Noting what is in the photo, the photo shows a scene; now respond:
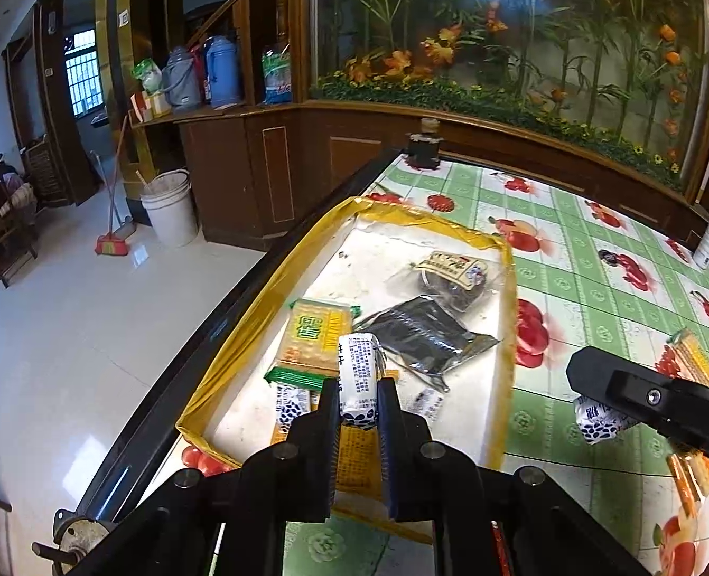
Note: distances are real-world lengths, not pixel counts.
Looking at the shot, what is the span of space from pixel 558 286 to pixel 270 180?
1.366 metres

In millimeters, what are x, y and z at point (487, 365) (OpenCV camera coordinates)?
(109, 63, 246)

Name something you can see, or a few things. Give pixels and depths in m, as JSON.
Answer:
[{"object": "table", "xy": [585, 253], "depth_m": 0.385}, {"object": "yellow-rimmed tray", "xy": [225, 359], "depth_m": 0.204}, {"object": "dark jar", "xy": [423, 148], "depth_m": 0.550}, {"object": "dark foil pouch", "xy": [426, 335], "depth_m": 0.242}]

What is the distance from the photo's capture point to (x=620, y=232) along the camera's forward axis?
17.63 inches

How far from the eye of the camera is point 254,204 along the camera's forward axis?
1.471 m

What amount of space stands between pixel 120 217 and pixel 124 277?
0.769 metres

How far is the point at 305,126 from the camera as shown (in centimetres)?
129.8

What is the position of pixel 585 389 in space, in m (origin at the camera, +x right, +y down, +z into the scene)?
(0.086, 0.036, 0.094)

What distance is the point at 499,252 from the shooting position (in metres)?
0.322

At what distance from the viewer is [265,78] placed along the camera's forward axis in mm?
1204

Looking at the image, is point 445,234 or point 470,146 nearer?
point 445,234

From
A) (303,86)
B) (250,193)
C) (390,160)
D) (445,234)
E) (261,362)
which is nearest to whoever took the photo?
(261,362)

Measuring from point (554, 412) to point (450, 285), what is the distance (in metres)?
0.140

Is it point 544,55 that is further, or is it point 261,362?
point 544,55

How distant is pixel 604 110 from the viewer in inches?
34.74

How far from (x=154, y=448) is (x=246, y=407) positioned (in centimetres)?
7.9

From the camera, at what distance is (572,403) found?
0.710ft

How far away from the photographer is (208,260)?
1622mm
